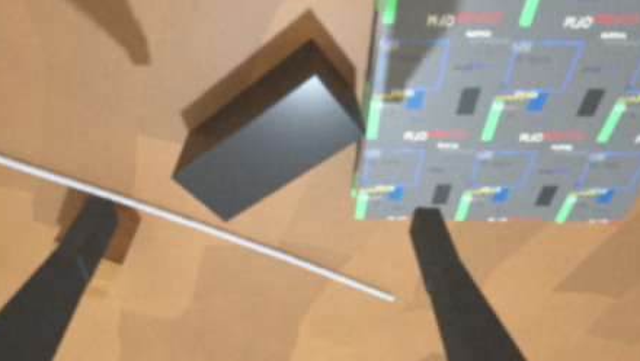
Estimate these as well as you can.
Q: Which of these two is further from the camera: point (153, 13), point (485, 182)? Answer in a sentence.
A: Point (485, 182) lies farther out.
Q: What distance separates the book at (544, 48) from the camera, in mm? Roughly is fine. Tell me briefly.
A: Approximately 165 mm.
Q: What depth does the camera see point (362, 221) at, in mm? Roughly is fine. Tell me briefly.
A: Maybe 243 mm.
